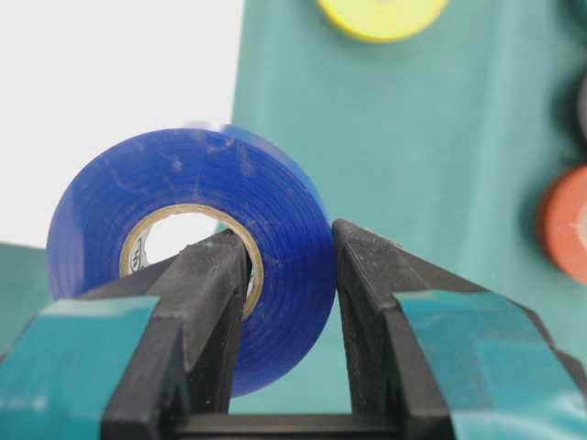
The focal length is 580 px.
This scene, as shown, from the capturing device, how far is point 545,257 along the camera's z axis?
0.364 m

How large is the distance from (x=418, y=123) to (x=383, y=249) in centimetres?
24.7

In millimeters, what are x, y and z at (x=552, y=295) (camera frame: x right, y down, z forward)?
(169, 50, 367)

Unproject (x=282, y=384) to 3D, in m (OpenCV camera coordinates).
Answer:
(-0.001, 0.106, 0.367)

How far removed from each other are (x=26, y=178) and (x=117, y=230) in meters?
0.238

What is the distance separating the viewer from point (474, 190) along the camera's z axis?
0.359m

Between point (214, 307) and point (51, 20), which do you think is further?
point (51, 20)

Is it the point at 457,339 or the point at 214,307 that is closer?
the point at 457,339

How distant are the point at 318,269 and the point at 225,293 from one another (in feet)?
0.117

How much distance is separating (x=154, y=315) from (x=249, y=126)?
272 mm

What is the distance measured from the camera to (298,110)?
1.154 feet

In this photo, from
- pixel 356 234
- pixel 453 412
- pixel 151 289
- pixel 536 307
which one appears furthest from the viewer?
pixel 536 307

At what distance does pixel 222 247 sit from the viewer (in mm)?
134

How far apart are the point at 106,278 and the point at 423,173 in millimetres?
252

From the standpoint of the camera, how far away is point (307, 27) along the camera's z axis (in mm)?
347

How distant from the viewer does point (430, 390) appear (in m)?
0.070

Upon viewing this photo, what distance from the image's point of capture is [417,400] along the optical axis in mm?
68

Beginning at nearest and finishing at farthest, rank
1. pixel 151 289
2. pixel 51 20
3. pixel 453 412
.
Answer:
pixel 453 412, pixel 151 289, pixel 51 20

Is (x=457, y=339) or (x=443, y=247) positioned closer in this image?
(x=457, y=339)

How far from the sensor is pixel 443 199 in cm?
35.9

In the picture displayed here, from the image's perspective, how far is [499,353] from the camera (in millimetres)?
75

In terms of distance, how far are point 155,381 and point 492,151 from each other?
1.063ft

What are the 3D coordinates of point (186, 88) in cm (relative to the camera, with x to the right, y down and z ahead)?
(-5.8, -7.6, 34.7)
